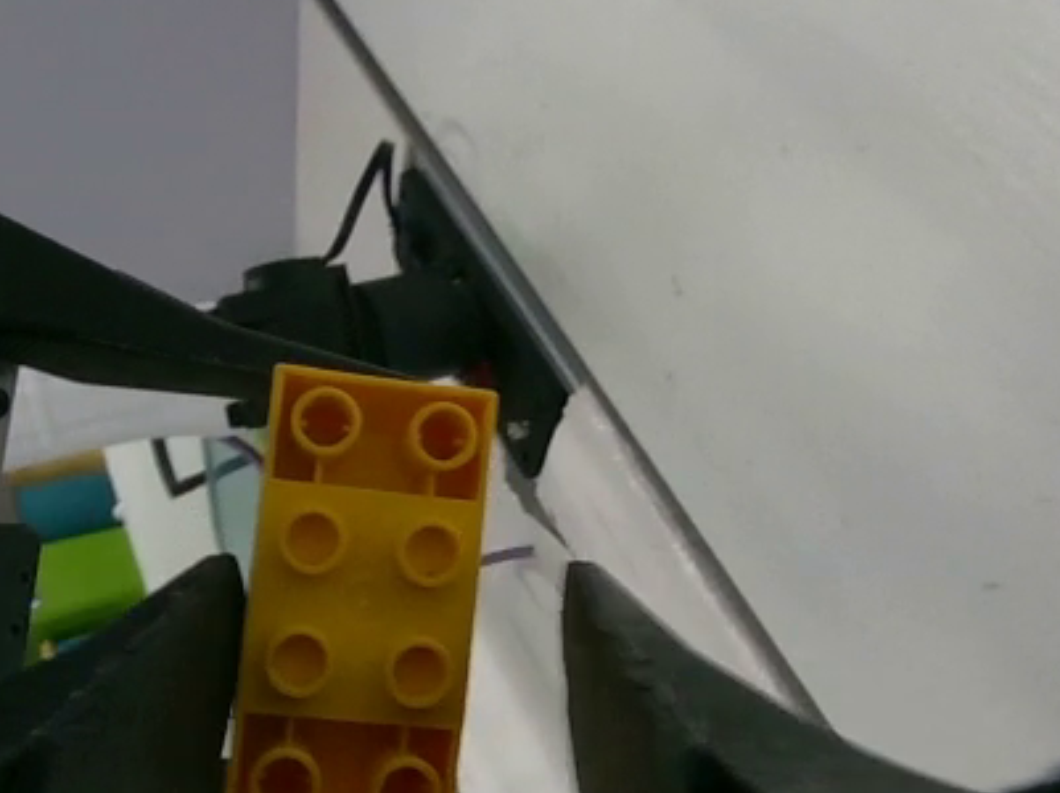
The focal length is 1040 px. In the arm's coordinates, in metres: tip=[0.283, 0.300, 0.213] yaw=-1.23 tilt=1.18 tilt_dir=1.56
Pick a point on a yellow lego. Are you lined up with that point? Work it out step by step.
Yellow lego: at (360, 609)
Going straight down, the gripper lands: right of the picture
Gap right in the picture ~ 0.007 m, ignoring height (the point only appears left of the landing spot because of the viewpoint)
Gap up in the picture ~ 0.003 m
Picture right, in the arm's axes = (cos(yaw), sin(yaw)) = (cos(-1.23), sin(-1.23)) = (0.334, -0.942)
Picture up, in the arm's axes = (-sin(yaw), cos(yaw)) = (0.942, 0.334)
Move = gap right * picture right + gap up * picture up = 0.007 * (0.334, -0.942) + 0.003 * (0.942, 0.334) = (0.005, -0.006) m
Target = tip + move = (0.283, 0.300) + (0.005, -0.006) = (0.288, 0.294) m
Distance to move = sqrt(0.005**2 + (-0.006)**2) = 0.008 m
Lined up (within 0.02 m)? 0.008 < 0.02, so yes
